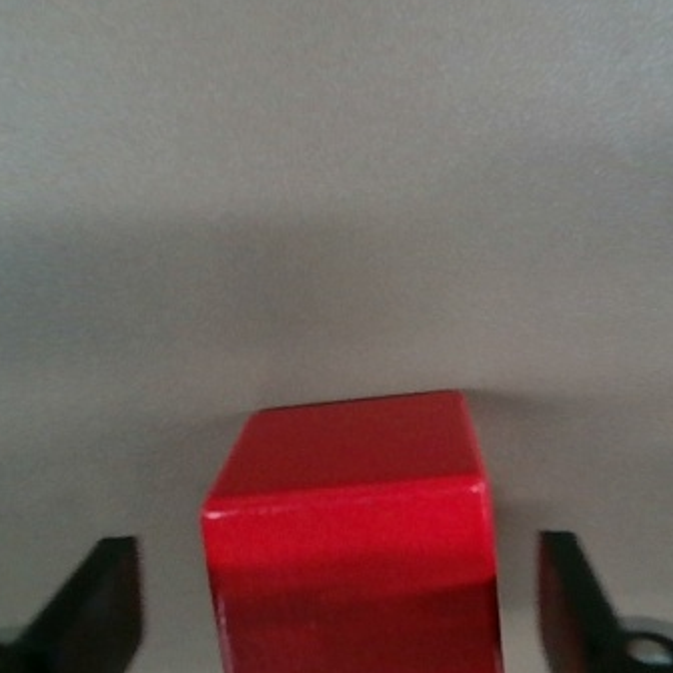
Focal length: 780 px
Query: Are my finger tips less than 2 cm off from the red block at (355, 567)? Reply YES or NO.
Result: NO
